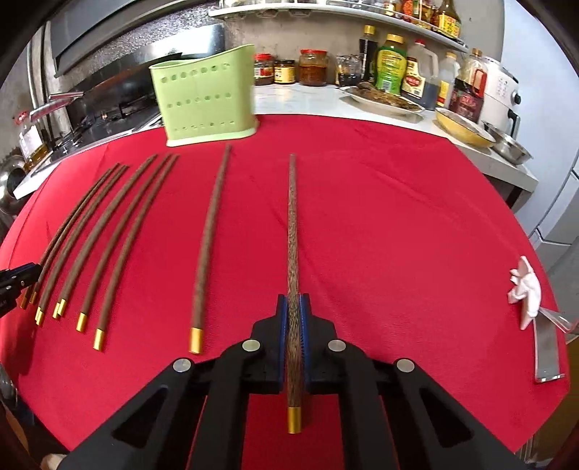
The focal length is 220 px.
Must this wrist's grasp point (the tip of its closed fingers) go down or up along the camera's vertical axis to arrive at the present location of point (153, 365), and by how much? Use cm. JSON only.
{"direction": "down", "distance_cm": 3.6}

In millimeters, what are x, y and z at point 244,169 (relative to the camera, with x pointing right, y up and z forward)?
(-52, 84, 226)

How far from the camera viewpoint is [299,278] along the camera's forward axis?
0.145 meters

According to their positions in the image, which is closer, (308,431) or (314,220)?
(308,431)

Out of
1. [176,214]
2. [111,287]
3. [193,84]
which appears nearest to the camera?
[111,287]

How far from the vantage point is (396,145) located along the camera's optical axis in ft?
0.925

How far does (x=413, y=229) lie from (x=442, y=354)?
110 mm

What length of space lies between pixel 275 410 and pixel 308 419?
1.8 centimetres

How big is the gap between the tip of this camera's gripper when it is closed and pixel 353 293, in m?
0.040

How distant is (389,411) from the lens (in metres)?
0.056

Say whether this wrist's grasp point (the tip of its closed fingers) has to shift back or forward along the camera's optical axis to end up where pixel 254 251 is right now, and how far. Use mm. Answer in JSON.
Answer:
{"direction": "forward", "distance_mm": 30}

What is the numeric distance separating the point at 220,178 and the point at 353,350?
0.197m

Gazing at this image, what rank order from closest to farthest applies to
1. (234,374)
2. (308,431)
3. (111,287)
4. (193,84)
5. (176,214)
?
(234,374) < (308,431) < (111,287) < (176,214) < (193,84)

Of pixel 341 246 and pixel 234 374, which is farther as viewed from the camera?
pixel 341 246

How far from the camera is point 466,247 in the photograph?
164 millimetres

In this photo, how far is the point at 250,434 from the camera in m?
0.085

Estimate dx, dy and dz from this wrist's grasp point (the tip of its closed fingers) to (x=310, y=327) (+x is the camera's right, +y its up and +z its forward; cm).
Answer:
(0.7, 0.2, -3.8)

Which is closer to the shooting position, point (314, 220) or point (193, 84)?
point (314, 220)

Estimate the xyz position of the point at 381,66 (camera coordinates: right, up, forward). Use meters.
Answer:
(0.292, 0.595, 0.506)

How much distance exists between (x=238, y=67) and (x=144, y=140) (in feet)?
0.762

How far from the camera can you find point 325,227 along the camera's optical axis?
0.571ft

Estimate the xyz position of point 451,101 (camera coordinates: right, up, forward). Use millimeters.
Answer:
(500, 457, 448)

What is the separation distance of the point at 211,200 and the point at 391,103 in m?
0.464

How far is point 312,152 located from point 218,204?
0.132 meters

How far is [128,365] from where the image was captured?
0.099 m

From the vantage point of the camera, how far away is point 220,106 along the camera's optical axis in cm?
24.2

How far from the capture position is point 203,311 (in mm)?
128
